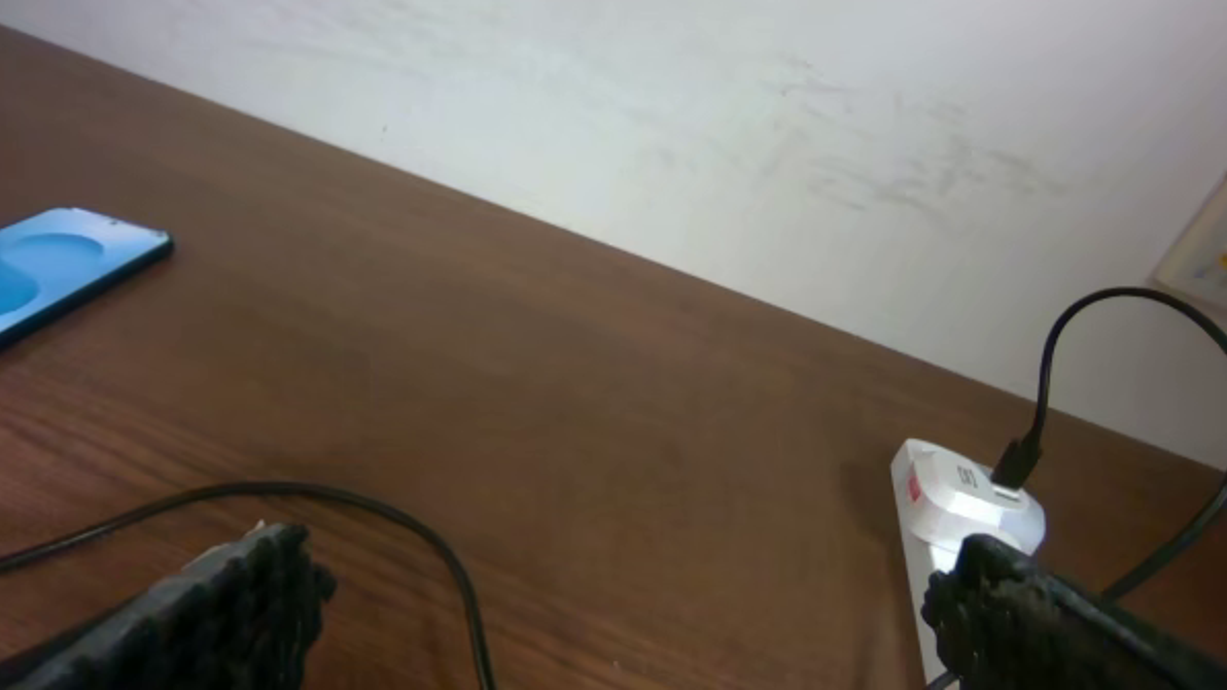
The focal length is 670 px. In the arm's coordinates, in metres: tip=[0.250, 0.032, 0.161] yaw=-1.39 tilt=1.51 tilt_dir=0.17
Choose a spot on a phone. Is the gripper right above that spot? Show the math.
Phone: at (62, 254)
Spot straight below the gripper: below the image
Gap right in the image ≈ -0.300 m
Gap up in the image ≈ 0.282 m
Image right, in the arm's axes = (cos(yaw), sin(yaw)) = (cos(-1.39), sin(-1.39)) = (0.180, -0.984)
Image up, in the arm's axes = (-sin(yaw), cos(yaw)) = (0.984, 0.180)
Move = gap right × image right + gap up × image up = -0.300 × (0.180, -0.984) + 0.282 × (0.984, 0.180) = (0.223, 0.346) m
New position = tip + move = (0.250, 0.032) + (0.223, 0.346) = (0.473, 0.378) m
Distance to move = √(0.223² + 0.346²) = 0.412 m
Lined up (within 0.02 m)? 0.412 ≥ 0.02, so no
